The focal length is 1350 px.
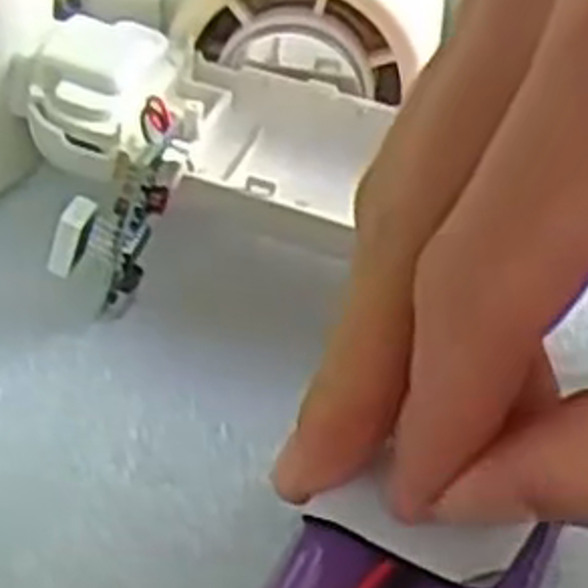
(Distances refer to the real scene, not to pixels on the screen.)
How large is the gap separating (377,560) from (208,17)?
0.451 ft

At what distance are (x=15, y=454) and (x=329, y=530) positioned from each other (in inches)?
2.36

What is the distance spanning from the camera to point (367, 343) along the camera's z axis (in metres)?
0.185

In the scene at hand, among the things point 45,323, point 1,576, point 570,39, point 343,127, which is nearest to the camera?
point 570,39

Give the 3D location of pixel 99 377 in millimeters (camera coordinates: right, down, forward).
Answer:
(-34, 15, 238)

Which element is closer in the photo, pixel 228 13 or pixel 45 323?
pixel 45 323

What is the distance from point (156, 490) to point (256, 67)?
3.95 inches

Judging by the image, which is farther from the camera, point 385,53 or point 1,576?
point 385,53

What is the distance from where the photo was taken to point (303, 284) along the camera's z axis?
26.8 cm

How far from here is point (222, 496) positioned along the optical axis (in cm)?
21.9

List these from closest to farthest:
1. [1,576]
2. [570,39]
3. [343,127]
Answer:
[570,39] < [1,576] < [343,127]

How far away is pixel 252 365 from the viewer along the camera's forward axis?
0.248 m

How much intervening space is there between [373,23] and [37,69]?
68mm

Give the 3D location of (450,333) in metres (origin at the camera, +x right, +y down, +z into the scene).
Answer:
(0.019, 0.005, 0.168)

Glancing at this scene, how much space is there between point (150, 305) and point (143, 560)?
2.47 inches

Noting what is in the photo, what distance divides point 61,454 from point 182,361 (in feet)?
0.103

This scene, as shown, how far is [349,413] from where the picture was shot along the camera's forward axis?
190mm

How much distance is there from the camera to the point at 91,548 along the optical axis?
0.682ft

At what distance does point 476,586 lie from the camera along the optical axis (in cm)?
18.8

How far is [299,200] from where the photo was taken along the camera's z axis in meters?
0.243

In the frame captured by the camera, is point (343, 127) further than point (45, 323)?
Yes

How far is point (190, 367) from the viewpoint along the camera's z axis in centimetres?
24.4

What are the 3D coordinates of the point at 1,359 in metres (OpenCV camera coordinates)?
(-0.053, 0.012, 0.242)
